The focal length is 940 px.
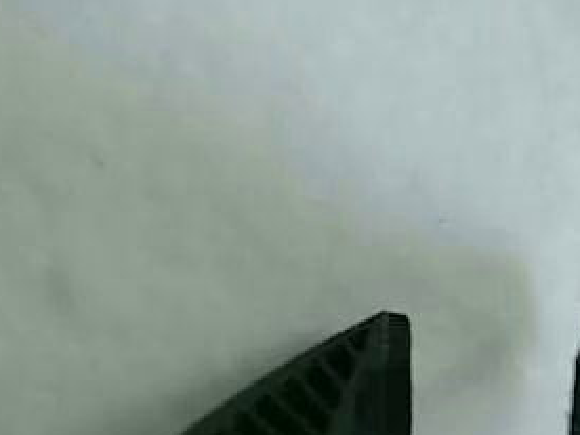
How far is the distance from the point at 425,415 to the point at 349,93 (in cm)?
4.6

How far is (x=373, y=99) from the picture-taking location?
13.1 centimetres

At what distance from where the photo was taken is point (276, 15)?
0.430 ft

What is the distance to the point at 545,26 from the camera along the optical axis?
0.132 m

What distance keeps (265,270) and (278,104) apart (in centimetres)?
2.3

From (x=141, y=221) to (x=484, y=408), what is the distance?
0.053m

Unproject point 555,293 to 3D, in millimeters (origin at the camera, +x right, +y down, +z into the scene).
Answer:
(38, 11, 132)

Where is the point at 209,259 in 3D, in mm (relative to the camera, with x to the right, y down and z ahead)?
(-11, 6, 131)

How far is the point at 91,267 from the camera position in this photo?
13.0cm

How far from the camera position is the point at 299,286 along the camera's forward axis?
131 millimetres

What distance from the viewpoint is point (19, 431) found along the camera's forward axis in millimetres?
130

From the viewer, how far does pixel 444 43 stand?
0.132 metres

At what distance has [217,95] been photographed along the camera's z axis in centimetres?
13.1

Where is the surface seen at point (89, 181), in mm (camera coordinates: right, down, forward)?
(-26, -5, 130)

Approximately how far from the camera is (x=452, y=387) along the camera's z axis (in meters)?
0.132

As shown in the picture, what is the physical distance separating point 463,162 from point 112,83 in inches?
1.89

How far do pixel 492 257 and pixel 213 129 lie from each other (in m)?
0.042

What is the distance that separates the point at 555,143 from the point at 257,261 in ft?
0.149
